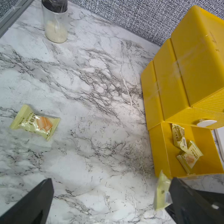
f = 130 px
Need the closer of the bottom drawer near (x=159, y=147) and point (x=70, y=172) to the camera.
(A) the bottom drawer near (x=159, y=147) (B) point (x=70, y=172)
(B)

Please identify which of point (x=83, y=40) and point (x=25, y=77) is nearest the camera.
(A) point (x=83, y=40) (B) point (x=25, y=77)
(B)

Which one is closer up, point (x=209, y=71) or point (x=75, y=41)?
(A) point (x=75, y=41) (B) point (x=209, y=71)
(B)

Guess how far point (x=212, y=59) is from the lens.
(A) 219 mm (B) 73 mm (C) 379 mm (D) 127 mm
(A)

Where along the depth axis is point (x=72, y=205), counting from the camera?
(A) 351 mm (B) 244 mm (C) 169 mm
(B)

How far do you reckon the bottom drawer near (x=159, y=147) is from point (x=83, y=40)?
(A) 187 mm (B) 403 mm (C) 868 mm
(B)

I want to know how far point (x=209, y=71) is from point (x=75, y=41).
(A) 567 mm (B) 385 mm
(B)

